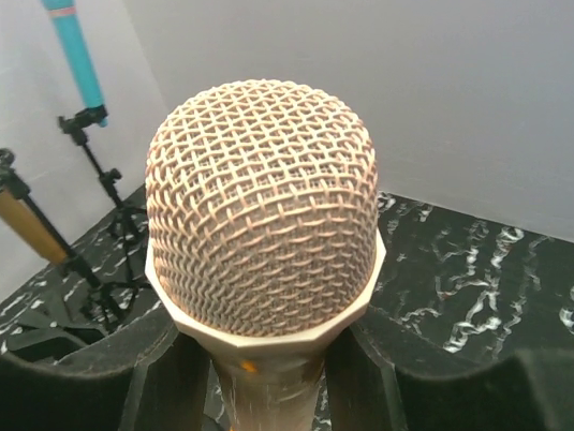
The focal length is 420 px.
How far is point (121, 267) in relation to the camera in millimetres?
763

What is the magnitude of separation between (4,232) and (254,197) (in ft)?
2.923

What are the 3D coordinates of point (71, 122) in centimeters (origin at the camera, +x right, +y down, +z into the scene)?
(-32.4, -13.9, 61.9)

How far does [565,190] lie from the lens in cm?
59.1

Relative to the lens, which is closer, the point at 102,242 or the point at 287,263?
the point at 287,263

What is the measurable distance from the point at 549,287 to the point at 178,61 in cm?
78.7

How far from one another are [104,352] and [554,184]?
2.180 ft

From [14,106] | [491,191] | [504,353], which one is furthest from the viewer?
[14,106]

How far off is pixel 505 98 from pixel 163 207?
0.599 m

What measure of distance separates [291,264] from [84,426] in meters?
0.035

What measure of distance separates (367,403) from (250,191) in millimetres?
43

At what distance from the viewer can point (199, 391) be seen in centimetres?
10.8

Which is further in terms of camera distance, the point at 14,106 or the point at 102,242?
the point at 102,242

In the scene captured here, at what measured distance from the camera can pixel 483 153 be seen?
2.062 ft

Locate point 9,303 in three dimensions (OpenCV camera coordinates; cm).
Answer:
(-51.2, 16.3, 74.6)

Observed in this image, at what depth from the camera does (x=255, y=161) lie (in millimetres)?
65

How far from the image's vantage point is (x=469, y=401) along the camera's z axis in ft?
0.143

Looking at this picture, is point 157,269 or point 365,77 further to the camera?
point 365,77

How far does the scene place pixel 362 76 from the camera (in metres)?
0.664

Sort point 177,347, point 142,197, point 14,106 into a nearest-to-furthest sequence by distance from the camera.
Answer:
point 177,347
point 14,106
point 142,197

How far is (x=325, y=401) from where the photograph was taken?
52.1 cm

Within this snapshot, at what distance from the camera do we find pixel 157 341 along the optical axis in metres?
0.083

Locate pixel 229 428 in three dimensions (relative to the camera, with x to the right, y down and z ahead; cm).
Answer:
(-7.3, 26.6, 51.4)
